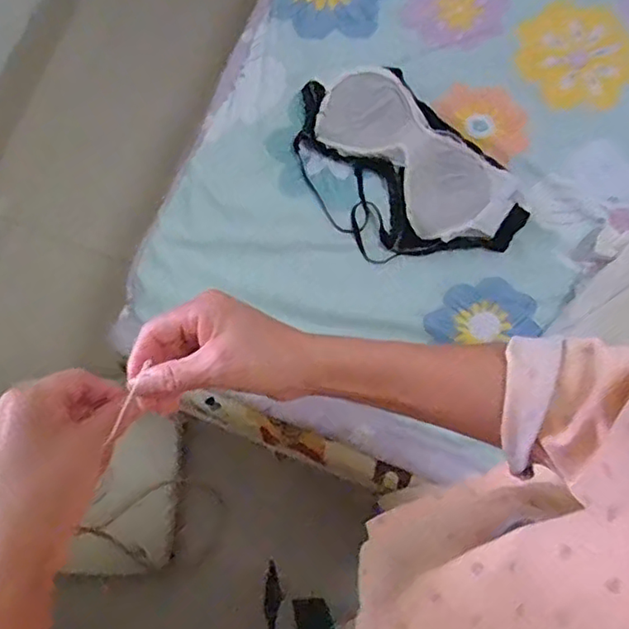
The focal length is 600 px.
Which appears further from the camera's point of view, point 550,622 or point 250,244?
point 250,244

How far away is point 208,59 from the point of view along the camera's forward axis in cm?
151.7

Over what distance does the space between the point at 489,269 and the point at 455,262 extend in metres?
0.047

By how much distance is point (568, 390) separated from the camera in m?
0.362

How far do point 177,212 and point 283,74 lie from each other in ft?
0.813

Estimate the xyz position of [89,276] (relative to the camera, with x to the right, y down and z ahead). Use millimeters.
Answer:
(-490, -84, 1317)

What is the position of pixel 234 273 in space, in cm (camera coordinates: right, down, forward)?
(-10.9, -5.6, 81.7)

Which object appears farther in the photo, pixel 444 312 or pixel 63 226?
pixel 63 226

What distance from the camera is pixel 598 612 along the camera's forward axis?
0.242 metres

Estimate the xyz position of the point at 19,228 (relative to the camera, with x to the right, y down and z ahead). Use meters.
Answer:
(-0.643, -0.189, 1.313)

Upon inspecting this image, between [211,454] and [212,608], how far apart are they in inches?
11.29

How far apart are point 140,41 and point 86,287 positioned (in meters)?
0.631

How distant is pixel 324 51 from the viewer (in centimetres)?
84.4

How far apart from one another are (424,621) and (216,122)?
2.315 ft

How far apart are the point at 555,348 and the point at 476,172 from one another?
17.95 inches

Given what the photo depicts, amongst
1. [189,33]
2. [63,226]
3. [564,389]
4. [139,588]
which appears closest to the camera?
[564,389]

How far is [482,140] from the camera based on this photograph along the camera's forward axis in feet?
2.654

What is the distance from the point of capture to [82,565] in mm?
1134

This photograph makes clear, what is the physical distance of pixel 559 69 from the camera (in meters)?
0.836

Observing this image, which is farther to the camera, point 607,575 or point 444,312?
point 444,312

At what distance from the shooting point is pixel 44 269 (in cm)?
130.5

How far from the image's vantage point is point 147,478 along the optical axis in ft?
3.898

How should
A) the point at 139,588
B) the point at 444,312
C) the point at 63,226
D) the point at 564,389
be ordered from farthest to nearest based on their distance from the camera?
the point at 63,226 → the point at 139,588 → the point at 444,312 → the point at 564,389
